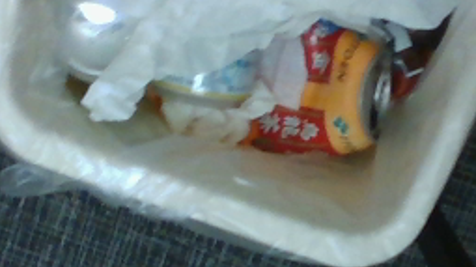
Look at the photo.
Am I right that the can located at column 327, row 77 is wider than 20 cm? -> No.
how far apart the bin located at column 344, row 213 and the can located at column 327, row 77
(Unit: cm) Just the number. -> 8.8
